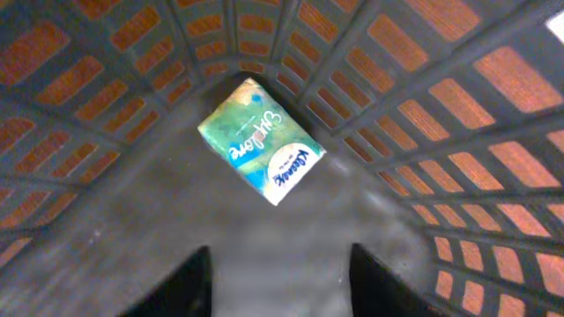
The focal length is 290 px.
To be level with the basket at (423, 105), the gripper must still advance 4.7 cm.
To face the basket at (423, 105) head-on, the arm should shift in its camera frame up.
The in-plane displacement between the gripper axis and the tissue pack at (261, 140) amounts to 1.4 cm left and 0.1 cm up.
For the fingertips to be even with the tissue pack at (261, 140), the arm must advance 10.3 cm.
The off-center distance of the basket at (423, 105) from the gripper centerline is 6.0 cm right.
